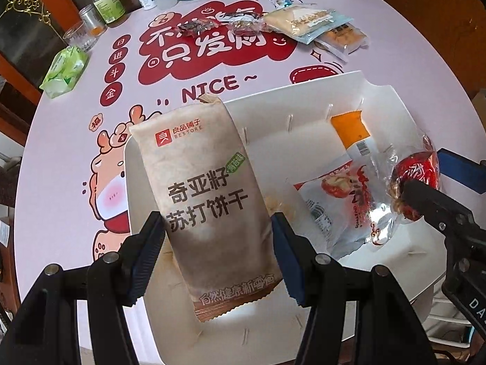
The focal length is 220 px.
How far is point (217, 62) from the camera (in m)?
0.347
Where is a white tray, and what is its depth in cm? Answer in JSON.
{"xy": [259, 334], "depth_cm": 17.9}
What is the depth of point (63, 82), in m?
0.401
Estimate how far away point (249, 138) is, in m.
0.265
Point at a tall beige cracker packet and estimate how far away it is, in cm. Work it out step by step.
Location: (201, 175)
Opposite edges: (166, 222), (259, 189)
Apparent size = √((259 − 166)² + (222 − 189)²) = 99 px
True size ≈ 5.3 cm
Depth = focal length × true size ÷ apparent size = 220 × 5.3 ÷ 99 = 11.8 cm
